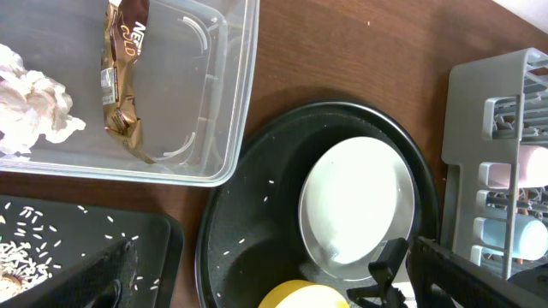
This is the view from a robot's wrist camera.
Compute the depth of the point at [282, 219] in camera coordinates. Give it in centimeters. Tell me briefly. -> In camera coordinates, the point at [282, 219] has a depth of 33.7 cm.
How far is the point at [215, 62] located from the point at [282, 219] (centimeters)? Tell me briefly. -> Going straight from the point at [215, 62] to the point at [282, 219] covers 19.6 cm.
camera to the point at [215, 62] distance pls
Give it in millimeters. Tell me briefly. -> The z-distance from the camera to the point at [215, 62] is 301 mm.
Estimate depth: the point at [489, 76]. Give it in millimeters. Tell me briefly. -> The point at [489, 76] has a depth from the camera of 415 mm.
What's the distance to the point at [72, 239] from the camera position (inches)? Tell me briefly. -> The point at [72, 239] lies at roughly 9.9 in from the camera.
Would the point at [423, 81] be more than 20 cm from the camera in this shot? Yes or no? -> Yes
